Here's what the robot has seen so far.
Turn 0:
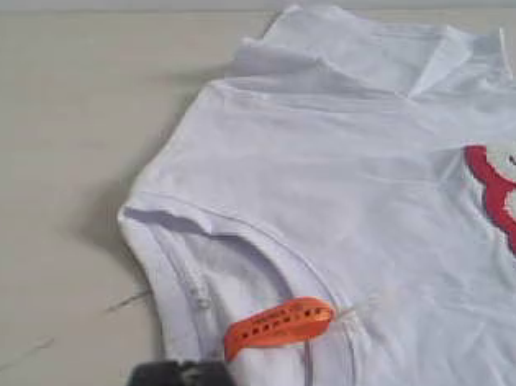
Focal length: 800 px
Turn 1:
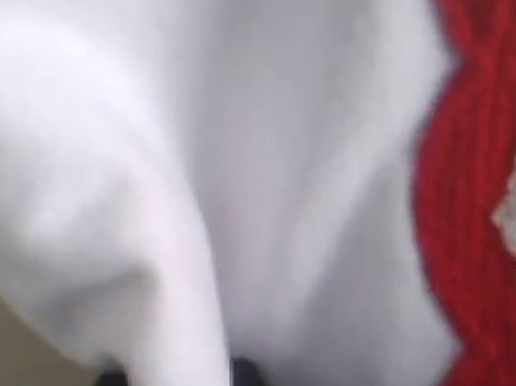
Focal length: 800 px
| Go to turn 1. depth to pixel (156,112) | 11.9cm. |
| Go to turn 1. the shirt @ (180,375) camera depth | 10.1cm. |
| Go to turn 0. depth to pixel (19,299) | 37.4cm. |
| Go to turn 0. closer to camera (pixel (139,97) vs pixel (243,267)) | Pixel (243,267). |
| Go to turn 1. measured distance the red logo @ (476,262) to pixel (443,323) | 1.0cm. |
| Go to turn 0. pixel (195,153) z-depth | 48.3cm. |
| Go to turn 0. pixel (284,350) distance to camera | 36.2cm. |
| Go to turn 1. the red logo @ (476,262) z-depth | 11.7cm. |
